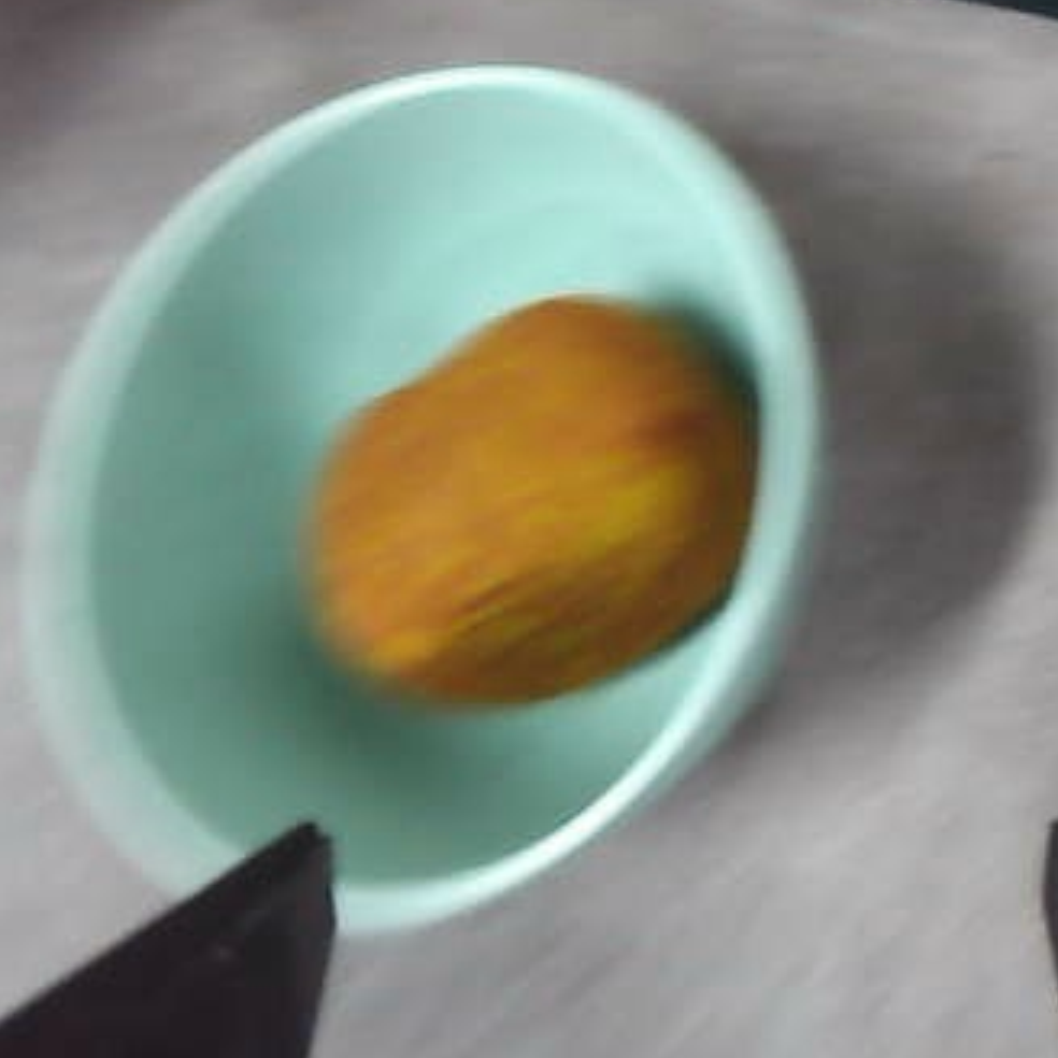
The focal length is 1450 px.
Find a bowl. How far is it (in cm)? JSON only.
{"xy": [433, 201], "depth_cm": 24.0}
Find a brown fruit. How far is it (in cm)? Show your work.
Pixel: (533, 514)
Opposite edges: (337, 644), (726, 384)
Apparent size = √((726 − 337)² + (644 − 384)²) = 468 px
Actual size ≈ 7.0 cm
Distance = focal length × actual size ÷ apparent size = 1450 × 7.0 ÷ 468 = 21.7 cm
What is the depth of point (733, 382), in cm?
22.4
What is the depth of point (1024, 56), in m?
0.239
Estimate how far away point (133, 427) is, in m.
0.232
